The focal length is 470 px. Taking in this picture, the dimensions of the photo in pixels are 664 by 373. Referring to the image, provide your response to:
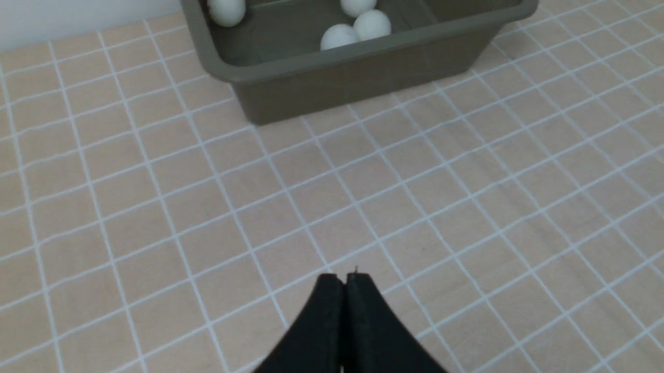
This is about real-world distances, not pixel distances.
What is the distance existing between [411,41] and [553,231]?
0.198 metres

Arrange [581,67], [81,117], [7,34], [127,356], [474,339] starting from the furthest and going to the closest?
[581,67]
[7,34]
[81,117]
[474,339]
[127,356]

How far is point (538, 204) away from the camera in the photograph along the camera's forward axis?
41.1cm

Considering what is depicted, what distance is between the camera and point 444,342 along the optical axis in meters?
0.336

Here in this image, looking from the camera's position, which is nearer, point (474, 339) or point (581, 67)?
point (474, 339)

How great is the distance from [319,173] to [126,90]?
204 millimetres

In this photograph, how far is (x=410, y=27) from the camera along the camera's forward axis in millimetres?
528

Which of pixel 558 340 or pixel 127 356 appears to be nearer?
pixel 127 356

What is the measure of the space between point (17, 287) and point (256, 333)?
17.3 cm

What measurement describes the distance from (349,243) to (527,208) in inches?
6.34

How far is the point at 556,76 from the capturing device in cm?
50.6

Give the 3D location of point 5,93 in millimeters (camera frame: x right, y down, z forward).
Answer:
(-303, -92, 434)

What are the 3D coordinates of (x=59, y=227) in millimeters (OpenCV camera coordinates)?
(-211, 27, 363)

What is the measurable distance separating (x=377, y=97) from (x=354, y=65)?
7.7 cm

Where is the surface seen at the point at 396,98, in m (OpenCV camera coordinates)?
(0.062, -0.093, 0.466)

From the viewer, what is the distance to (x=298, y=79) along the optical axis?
0.380 metres

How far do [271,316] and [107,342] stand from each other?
0.362 feet

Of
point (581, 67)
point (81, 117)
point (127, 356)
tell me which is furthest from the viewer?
point (581, 67)

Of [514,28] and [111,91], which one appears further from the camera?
[514,28]

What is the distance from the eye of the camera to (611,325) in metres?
0.355

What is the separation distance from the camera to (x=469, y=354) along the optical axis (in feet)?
1.091

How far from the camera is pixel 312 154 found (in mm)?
420

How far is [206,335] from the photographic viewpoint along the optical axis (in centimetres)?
32.5
